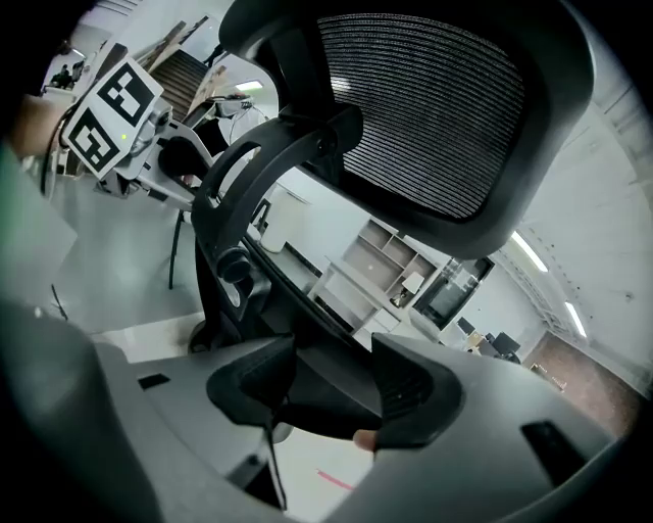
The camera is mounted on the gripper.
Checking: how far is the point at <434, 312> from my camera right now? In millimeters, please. 3808 millimeters
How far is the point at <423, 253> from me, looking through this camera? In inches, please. 55.4 inches
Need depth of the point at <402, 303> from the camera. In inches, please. 57.4 inches
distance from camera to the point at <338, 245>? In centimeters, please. 177.2 centimeters
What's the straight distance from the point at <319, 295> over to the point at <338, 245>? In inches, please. 24.2 inches
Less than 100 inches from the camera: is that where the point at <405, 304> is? yes
